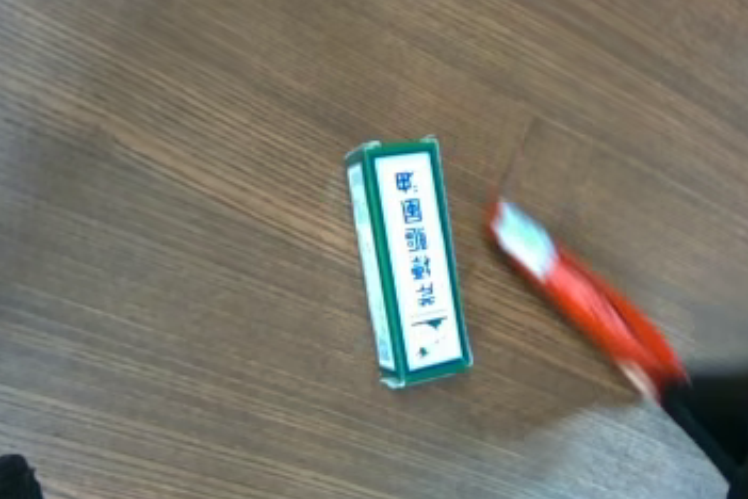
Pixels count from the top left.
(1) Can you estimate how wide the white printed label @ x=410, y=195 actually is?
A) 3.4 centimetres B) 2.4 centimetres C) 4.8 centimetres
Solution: B
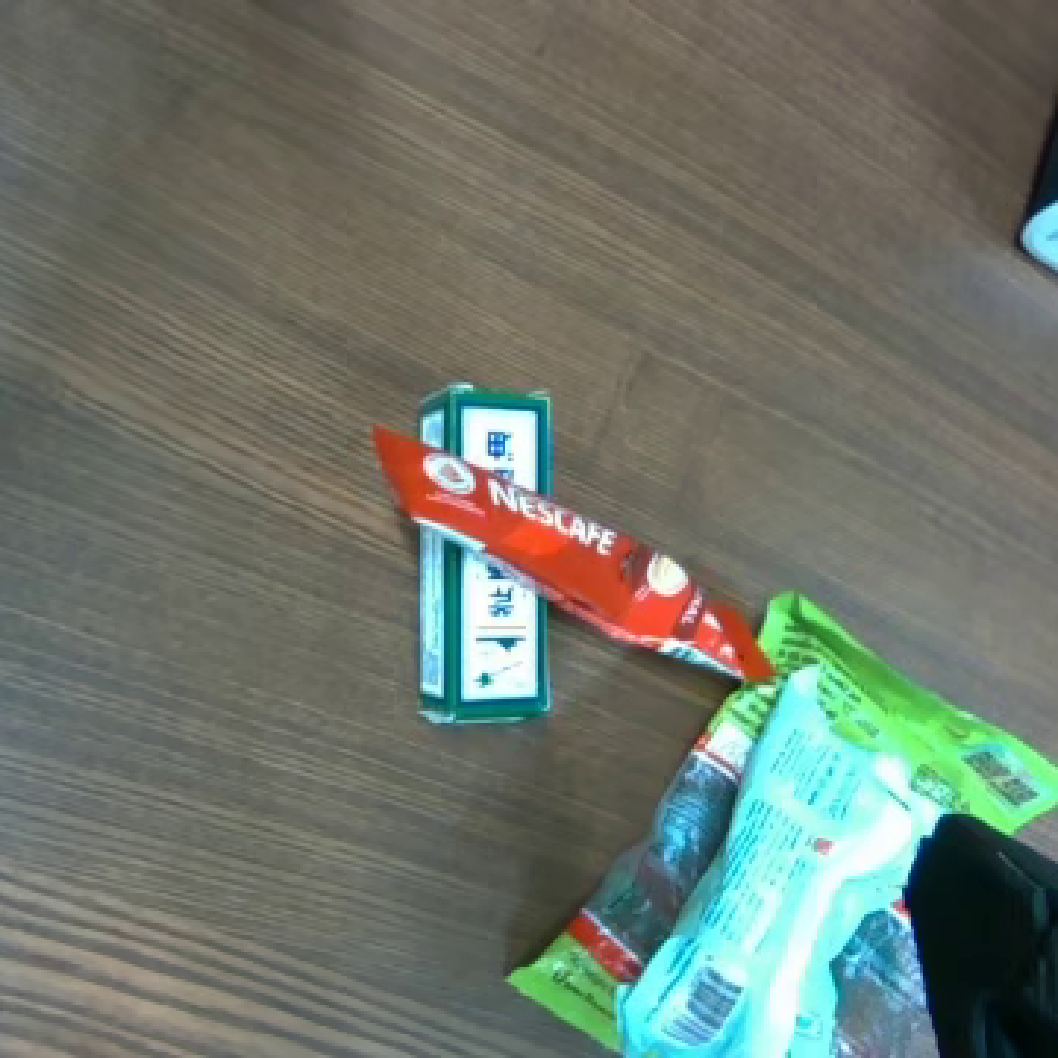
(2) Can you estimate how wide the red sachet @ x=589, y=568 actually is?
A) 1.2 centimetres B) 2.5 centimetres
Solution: B
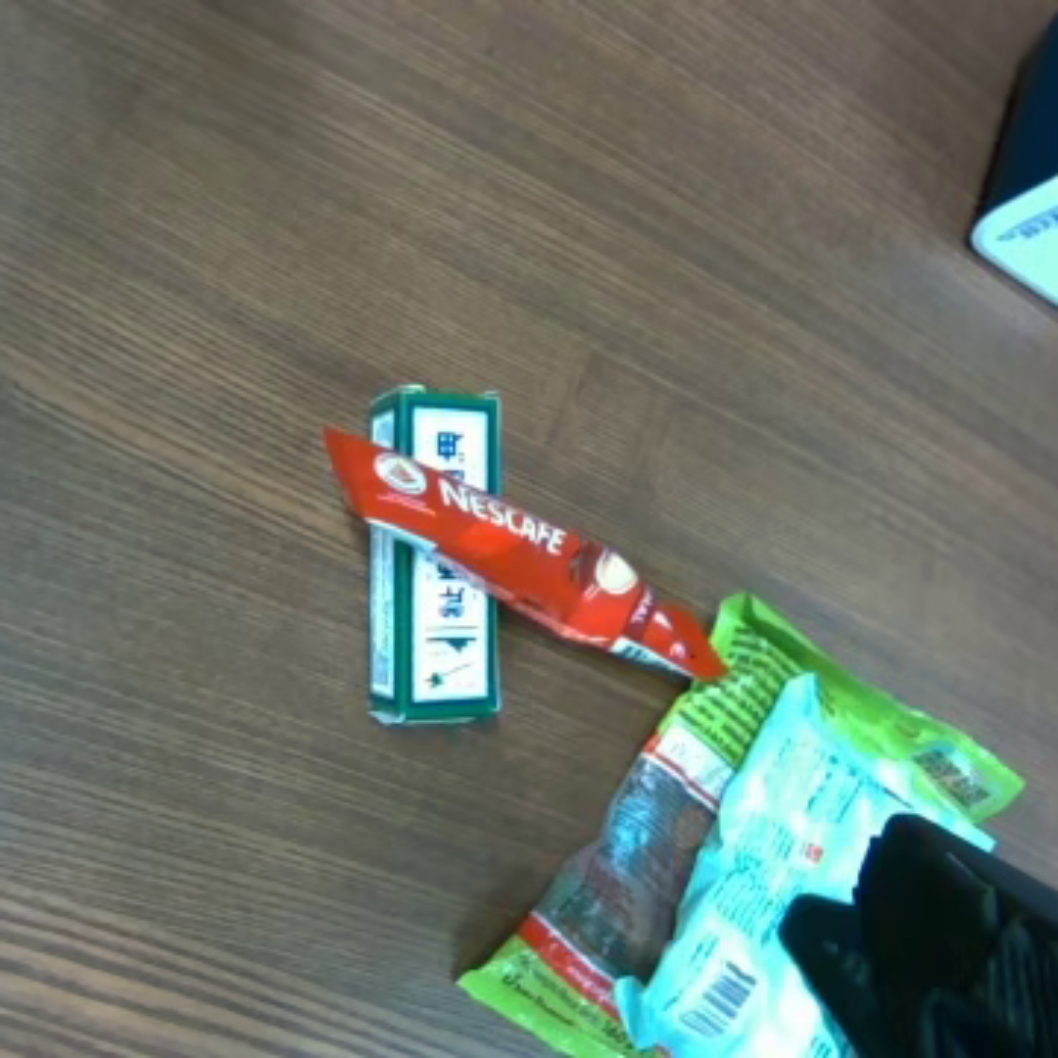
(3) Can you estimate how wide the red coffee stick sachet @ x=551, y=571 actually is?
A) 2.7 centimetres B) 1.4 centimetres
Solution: A
